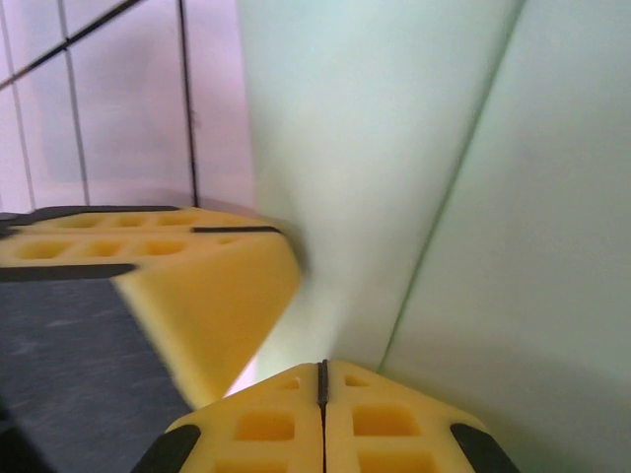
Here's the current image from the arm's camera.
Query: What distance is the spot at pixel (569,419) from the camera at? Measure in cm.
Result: About 6.7 centimetres.
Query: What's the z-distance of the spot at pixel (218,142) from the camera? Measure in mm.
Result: About 118 millimetres.
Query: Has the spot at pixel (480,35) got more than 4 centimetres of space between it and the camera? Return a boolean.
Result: True
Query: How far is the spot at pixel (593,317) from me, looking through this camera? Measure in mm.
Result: About 62 millimetres.
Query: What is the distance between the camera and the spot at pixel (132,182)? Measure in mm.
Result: About 160 millimetres.
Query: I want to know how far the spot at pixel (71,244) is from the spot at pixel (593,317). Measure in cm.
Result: About 10.2 centimetres.
